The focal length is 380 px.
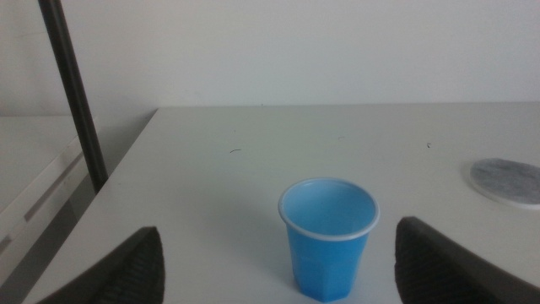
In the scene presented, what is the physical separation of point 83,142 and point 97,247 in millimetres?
138

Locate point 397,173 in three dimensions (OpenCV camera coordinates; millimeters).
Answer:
(154, 26, 462)

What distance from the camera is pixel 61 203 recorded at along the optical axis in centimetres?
51.9

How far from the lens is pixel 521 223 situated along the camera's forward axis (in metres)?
0.375

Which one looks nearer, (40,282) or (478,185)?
(40,282)

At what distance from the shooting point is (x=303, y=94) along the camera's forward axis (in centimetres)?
64.5

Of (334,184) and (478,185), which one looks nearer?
(334,184)

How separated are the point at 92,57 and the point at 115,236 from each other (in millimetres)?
370

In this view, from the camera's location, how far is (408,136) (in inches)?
21.53

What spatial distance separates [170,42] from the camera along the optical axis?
611 millimetres

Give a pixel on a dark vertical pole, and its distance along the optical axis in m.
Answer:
[74, 93], 0.423 m

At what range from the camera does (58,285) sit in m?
0.324

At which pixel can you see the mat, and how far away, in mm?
[508, 179], 434 mm

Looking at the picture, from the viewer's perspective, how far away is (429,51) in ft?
1.985

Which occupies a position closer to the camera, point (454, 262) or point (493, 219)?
point (454, 262)

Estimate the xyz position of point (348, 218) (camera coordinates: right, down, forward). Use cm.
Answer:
(6.5, 5.4, 31.4)

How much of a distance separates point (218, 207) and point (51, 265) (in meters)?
0.162

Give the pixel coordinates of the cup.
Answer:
(327,236)

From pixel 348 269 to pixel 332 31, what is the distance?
16.23 inches

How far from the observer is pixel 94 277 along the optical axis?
87 mm
